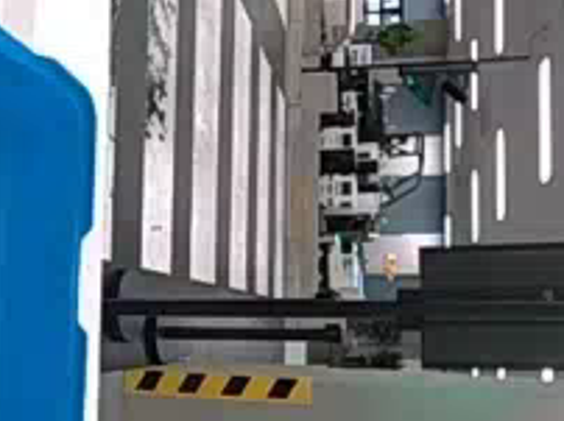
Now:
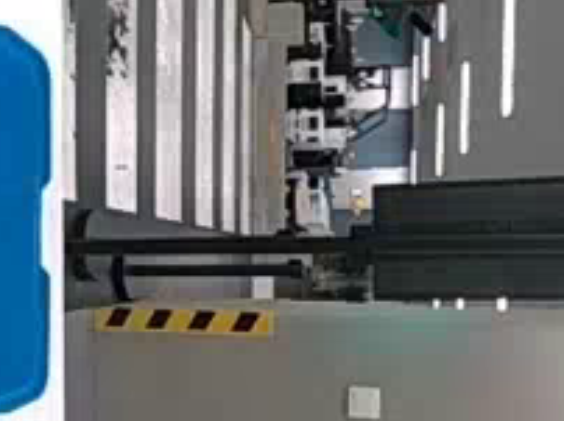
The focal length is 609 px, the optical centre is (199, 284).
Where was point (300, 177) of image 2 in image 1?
[332, 241]
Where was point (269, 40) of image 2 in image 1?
[302, 107]
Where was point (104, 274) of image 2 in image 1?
[137, 335]
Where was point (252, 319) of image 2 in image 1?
[289, 385]
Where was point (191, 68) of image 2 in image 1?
[227, 133]
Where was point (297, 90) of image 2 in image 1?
[330, 156]
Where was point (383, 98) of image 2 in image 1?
[416, 165]
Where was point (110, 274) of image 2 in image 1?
[142, 335]
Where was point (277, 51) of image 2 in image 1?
[311, 118]
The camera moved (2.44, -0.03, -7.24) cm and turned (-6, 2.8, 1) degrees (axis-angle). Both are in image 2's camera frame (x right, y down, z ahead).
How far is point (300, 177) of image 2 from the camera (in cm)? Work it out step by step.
In image 1: (332, 241)
Lens distortion: small
With the camera's turn undone = (332, 241) rotated by (6, -2.8, -1) degrees = (301, 175)
Parallax in y = 175 - 177 = -2 px, too small to triangulate
Depth ~ 959.0 cm
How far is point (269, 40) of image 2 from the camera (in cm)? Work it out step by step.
In image 1: (302, 107)
Lens distortion: small
With the camera's turn undone = (302, 107) rotated by (6, -2.8, -1) degrees = (271, 35)
Parallax in y = 35 - 40 = -5 px, too small to triangulate
Depth ~ 722.8 cm
